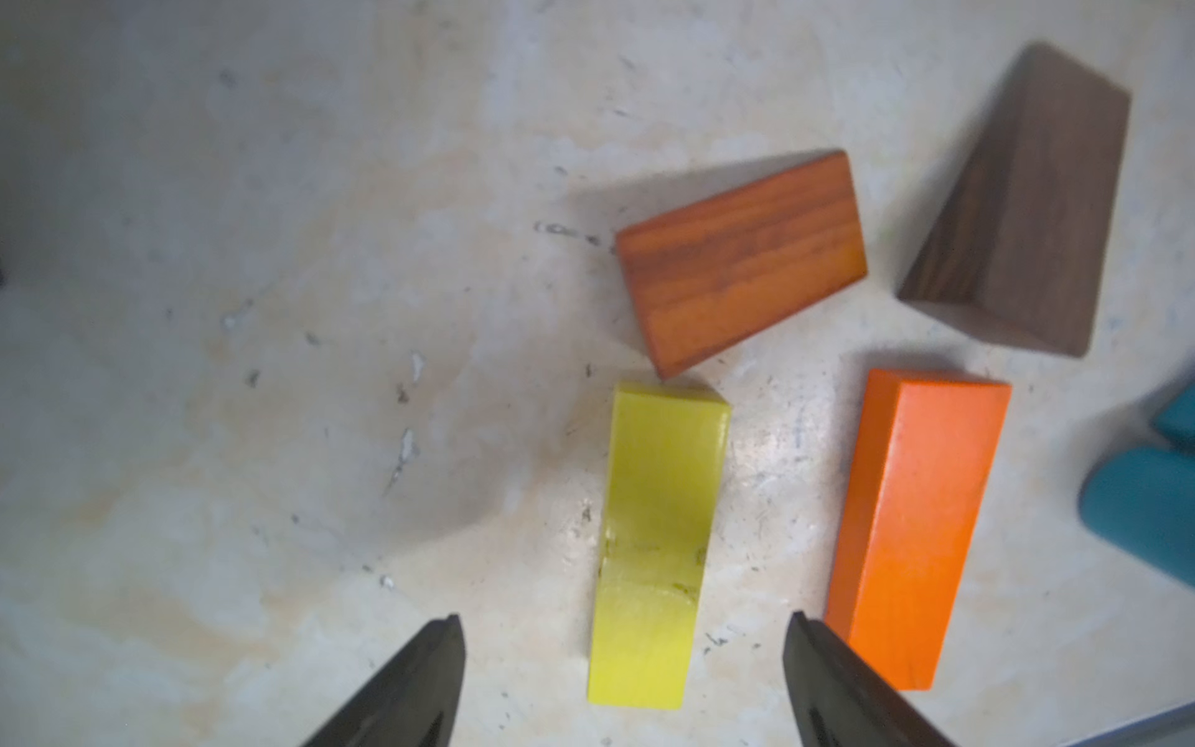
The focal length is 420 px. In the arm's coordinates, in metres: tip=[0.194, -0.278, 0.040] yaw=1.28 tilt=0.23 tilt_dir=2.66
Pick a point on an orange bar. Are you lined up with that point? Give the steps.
Orange bar: pixel (917, 523)
Where the gripper would land: (610, 599)
Gap right in the picture ≈ 0.080 m
Gap up in the picture ≈ 0.016 m
Picture right, in the arm's axes = (cos(yaw), sin(yaw)) = (cos(1.28), sin(1.28)) = (0.287, 0.958)
Picture up, in the arm's axes = (-sin(yaw), cos(yaw)) = (-0.958, 0.287)
Move = gap right × picture right + gap up × picture up = 0.080 × (0.287, 0.958) + 0.016 × (-0.958, 0.287) = (0.008, 0.081) m
Target = tip + move = (0.194, -0.278) + (0.008, 0.081) = (0.202, -0.197) m
Length of the move = √(0.008² + 0.081²) = 0.081 m
Lined up (within 0.02 m)? 0.081 ≥ 0.02, so no
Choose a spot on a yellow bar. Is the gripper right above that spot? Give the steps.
Yellow bar: pixel (657, 543)
Where the gripper would land: (610, 599)
Gap right in the picture ≈ 0.012 m
Gap up in the picture ≈ 0.015 m
Picture right, in the arm's axes = (cos(yaw), sin(yaw)) = (cos(1.28), sin(1.28)) = (0.287, 0.958)
Picture up, in the arm's axes = (-sin(yaw), cos(yaw)) = (-0.958, 0.287)
Move = gap right × picture right + gap up × picture up = 0.012 × (0.287, 0.958) + 0.015 × (-0.958, 0.287) = (-0.011, 0.016) m
Target = tip + move = (0.194, -0.278) + (-0.011, 0.016) = (0.183, -0.262) m
Length of the move = √((-0.011)² + 0.016²) = 0.019 m
Lined up (within 0.02 m)? 0.019 < 0.02, so yes
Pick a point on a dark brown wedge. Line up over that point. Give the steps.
Dark brown wedge: pixel (1034, 206)
Where the gripper would land: (610, 599)
Gap right in the picture ≈ 0.093 m
Gap up in the picture ≈ 0.087 m
Picture right, in the arm's axes = (cos(yaw), sin(yaw)) = (cos(1.28), sin(1.28)) = (0.287, 0.958)
Picture up, in the arm's axes = (-sin(yaw), cos(yaw)) = (-0.958, 0.287)
Move = gap right × picture right + gap up × picture up = 0.093 × (0.287, 0.958) + 0.087 × (-0.958, 0.287) = (-0.057, 0.114) m
Target = tip + move = (0.194, -0.278) + (-0.057, 0.114) = (0.137, -0.164) m
Length of the move = √((-0.057)² + 0.114²) = 0.127 m
Lined up already (within 0.02 m)? 0.127 ≥ 0.02, so no
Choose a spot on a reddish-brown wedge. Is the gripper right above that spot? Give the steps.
Reddish-brown wedge: pixel (739, 261)
Where the gripper would land: (610, 599)
Gap right in the picture ≈ 0.028 m
Gap up in the picture ≈ 0.076 m
Picture right, in the arm's axes = (cos(yaw), sin(yaw)) = (cos(1.28), sin(1.28)) = (0.287, 0.958)
Picture up, in the arm's axes = (-sin(yaw), cos(yaw)) = (-0.958, 0.287)
Move = gap right × picture right + gap up × picture up = 0.028 × (0.287, 0.958) + 0.076 × (-0.958, 0.287) = (-0.065, 0.049) m
Target = tip + move = (0.194, -0.278) + (-0.065, 0.049) = (0.129, -0.229) m
Length of the move = √((-0.065)² + 0.049²) = 0.081 m
Lined up (within 0.02 m)? 0.081 ≥ 0.02, so no
